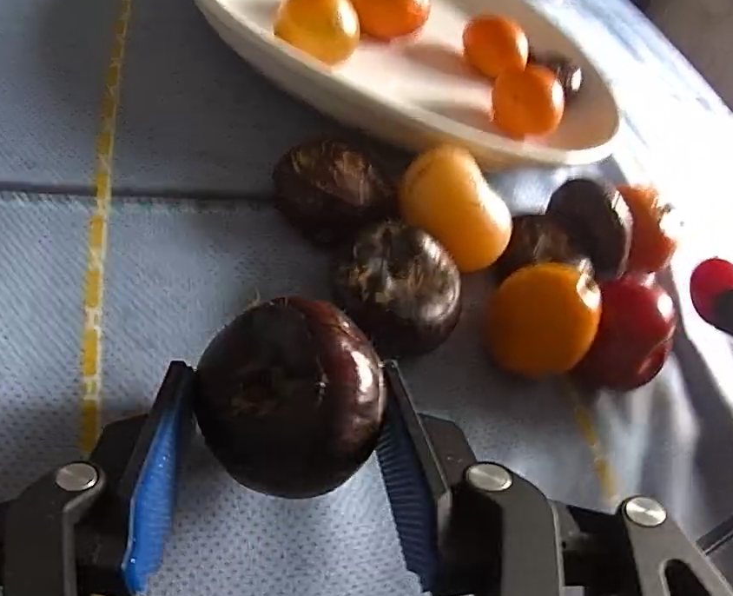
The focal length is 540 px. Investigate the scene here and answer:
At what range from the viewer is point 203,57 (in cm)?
21.4

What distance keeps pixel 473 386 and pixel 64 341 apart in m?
0.123

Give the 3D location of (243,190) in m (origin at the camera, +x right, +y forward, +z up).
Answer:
(-0.042, 0.179, 0.037)

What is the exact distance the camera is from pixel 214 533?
11.5 cm

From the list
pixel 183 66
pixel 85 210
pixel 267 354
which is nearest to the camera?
pixel 267 354

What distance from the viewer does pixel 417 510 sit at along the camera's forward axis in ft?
0.277

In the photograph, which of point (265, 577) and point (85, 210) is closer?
point (265, 577)

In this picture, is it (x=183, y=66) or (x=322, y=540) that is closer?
(x=322, y=540)

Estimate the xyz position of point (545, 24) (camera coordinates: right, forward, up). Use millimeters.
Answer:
(132, 324, 184)

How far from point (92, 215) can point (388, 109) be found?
0.104 m

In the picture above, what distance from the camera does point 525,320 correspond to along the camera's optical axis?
15.9 cm

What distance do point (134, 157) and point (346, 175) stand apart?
0.245 feet

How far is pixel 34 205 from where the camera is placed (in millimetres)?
143

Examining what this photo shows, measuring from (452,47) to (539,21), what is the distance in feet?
0.288

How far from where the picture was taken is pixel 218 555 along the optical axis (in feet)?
0.368

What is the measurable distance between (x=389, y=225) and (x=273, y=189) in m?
0.049

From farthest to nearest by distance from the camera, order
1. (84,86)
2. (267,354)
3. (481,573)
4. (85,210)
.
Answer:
(84,86)
(85,210)
(267,354)
(481,573)

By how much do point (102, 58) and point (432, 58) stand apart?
174 mm

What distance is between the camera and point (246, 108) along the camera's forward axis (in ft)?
0.670

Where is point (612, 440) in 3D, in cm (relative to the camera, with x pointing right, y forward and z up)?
(9.2, 17.7, -5.3)

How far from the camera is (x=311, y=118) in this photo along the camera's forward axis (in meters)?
0.215

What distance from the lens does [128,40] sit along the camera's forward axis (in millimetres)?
204

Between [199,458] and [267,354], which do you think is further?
[199,458]
